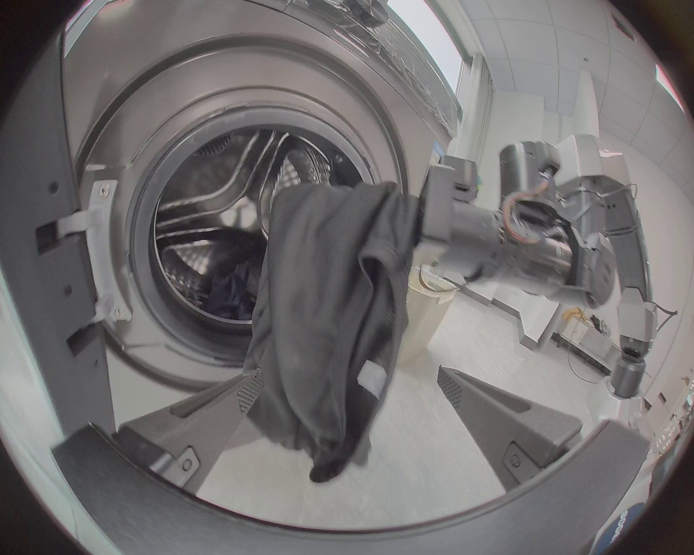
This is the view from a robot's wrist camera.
[INFO] the surface at <209, 222> observed depth (m): 0.357
[INFO] the surface at <486, 317> vs the surface at <394, 173> closest: surface at <394, 173>
[INFO] the surface at <230, 340> distance from lens (m): 0.235
